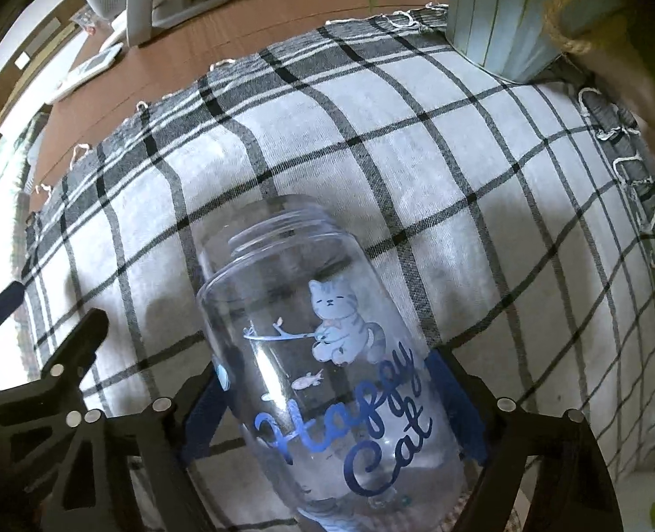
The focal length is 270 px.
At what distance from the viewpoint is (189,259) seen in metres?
0.133

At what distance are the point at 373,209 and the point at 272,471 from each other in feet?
0.405

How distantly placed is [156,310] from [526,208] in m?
0.229

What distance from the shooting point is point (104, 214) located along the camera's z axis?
142 mm

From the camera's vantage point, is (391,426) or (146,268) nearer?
(391,426)

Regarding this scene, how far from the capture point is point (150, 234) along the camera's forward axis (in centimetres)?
13.7

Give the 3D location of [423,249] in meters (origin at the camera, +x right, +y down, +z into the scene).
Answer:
(0.048, -0.009, 0.131)

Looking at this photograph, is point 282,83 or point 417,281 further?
point 282,83

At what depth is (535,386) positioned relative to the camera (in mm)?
116

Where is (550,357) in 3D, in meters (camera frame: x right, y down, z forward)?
(0.137, 0.055, 0.118)

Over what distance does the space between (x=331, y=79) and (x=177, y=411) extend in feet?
0.648

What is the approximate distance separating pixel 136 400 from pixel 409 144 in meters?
0.224

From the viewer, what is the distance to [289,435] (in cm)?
6.7

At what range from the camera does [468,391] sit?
0.239ft

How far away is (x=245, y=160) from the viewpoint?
14.1 cm

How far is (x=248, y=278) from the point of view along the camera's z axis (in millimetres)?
86

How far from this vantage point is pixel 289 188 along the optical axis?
0.448ft

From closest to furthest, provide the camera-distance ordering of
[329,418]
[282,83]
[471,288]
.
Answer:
[329,418], [471,288], [282,83]

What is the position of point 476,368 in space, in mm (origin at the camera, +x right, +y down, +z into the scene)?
(78, 53, 120)

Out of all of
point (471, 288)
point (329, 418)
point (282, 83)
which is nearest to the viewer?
point (329, 418)

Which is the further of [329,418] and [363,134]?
[363,134]

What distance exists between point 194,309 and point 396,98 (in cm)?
17.6
